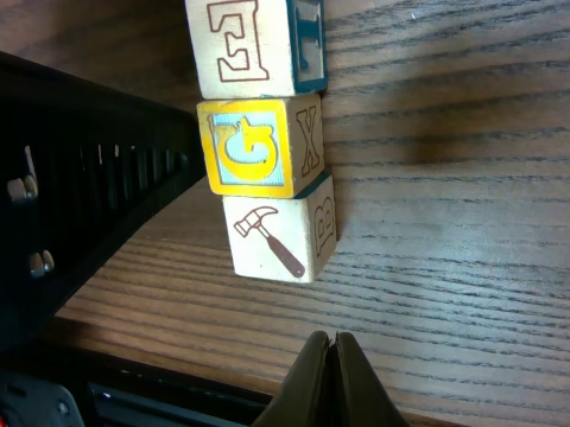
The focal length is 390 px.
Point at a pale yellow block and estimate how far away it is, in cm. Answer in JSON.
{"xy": [260, 132], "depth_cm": 11.3}
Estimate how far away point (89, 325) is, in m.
0.229
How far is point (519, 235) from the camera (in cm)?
13.2
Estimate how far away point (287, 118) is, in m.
0.109
